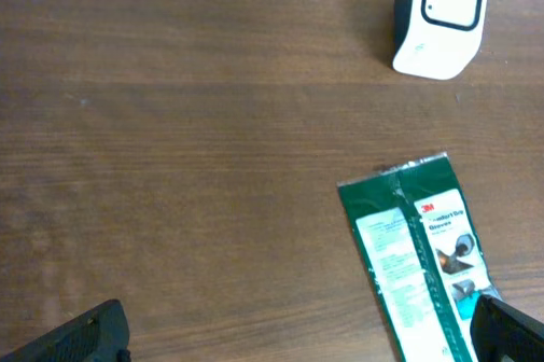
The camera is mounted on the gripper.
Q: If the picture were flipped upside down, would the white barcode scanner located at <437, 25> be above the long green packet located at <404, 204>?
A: no
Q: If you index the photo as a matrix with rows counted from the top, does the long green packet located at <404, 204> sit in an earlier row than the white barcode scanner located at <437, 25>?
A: no
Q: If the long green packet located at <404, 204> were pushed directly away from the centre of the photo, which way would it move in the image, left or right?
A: right
